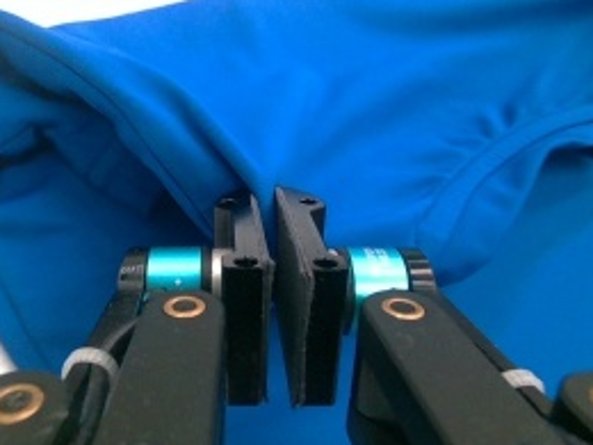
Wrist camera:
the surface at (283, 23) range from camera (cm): 20.6
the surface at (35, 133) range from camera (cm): 14.8
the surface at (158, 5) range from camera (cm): 21.0
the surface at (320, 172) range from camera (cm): 18.0
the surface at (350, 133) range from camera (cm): 19.1
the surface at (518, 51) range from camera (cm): 23.7
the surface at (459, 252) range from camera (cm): 17.9
